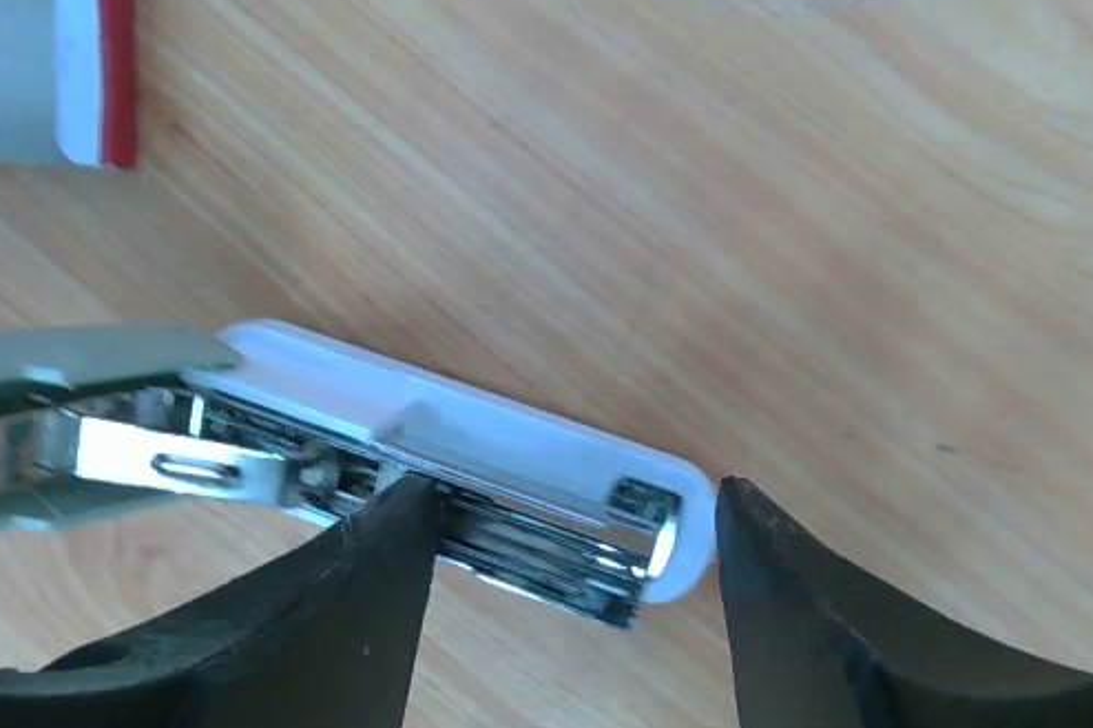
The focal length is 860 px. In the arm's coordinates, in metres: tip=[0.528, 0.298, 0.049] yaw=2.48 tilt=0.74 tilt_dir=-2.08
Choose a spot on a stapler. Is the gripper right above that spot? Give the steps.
Stapler: pixel (38, 428)
Going straight down, the gripper lands at: (574, 495)
Offset right in the picture ≈ -0.077 m
Offset up in the picture ≈ 0.016 m
Picture right, in the arm's axes = (cos(yaw), sin(yaw)) = (cos(2.48), sin(2.48)) = (-0.789, 0.614)
Picture up, in the arm's axes = (-sin(yaw), cos(yaw)) = (-0.614, -0.789)
Move = offset right · picture right + offset up · picture up = -0.077 · (-0.789, 0.614) + 0.016 · (-0.614, -0.789) = (0.051, -0.060) m
Target = tip + move = (0.528, 0.298) + (0.051, -0.060) = (0.579, 0.238) m
Length of the move = √(0.051² + (-0.060)²) = 0.079 m
Lined up (within 0.02 m)? 0.079 ≥ 0.02, so no
